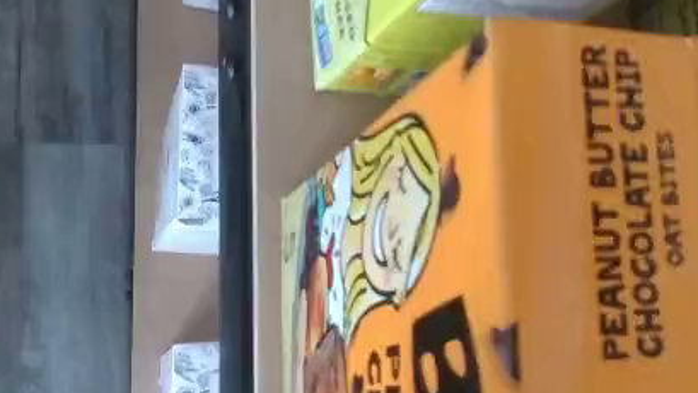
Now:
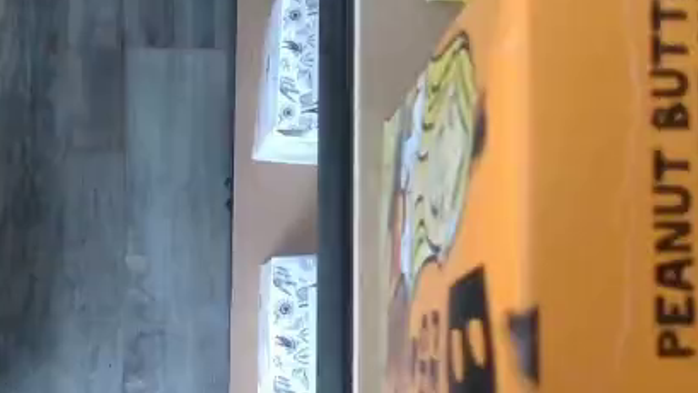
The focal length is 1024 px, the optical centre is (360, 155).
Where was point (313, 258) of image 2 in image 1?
[214, 343]
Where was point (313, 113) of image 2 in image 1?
[212, 201]
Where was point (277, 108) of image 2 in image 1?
[177, 198]
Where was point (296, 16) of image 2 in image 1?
[195, 109]
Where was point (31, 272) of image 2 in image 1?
out of view
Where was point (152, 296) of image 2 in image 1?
out of view
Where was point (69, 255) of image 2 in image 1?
out of view
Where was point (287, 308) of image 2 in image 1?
out of view
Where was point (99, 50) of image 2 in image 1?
out of view
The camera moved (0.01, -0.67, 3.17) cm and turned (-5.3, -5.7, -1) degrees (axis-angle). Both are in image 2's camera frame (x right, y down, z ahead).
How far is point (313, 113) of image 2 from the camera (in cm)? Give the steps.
In image 1: (212, 201)
Lens distortion: small
Without the rotation = (212, 201) rotated by (5.3, 5.7, 1) degrees = (315, 104)
Parallax in y = 104 - 113 = -9 px, too small to triangulate
Depth ≈ 72.0 cm
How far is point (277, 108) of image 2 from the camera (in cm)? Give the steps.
In image 1: (177, 198)
Lens distortion: small
Without the rotation = (177, 198) rotated by (5.3, 5.7, 1) degrees = (281, 101)
Parallax in y = 101 - 108 = -7 px, too small to triangulate
Depth ≈ 72.3 cm
